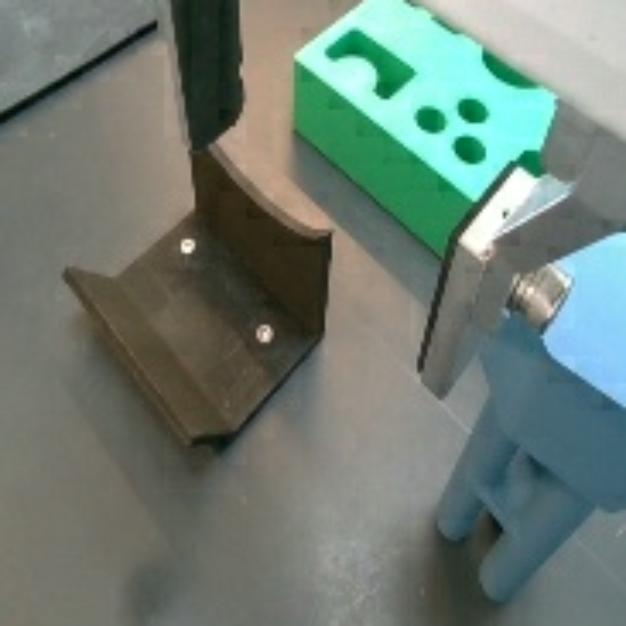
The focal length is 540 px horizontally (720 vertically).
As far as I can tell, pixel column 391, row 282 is 368 mm from the camera.
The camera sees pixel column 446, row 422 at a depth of 321 mm.
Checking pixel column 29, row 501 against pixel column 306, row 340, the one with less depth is pixel column 29, row 501.
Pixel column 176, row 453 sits 303 mm from the camera.
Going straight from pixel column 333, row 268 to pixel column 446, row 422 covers 109 mm.
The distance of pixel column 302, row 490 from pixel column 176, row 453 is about 74 mm.
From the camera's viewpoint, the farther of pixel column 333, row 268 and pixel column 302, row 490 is pixel column 333, row 268.
